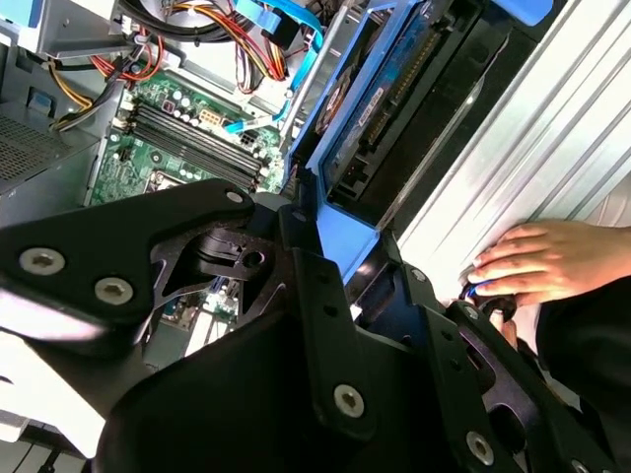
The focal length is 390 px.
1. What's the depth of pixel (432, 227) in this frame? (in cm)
46.3 centimetres
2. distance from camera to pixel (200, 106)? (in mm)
376 millimetres
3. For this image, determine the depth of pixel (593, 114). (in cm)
40.2 centimetres
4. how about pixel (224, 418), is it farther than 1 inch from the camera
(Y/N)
Y
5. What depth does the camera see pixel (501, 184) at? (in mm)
438 millimetres
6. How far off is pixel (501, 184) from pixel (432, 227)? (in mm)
89 millimetres
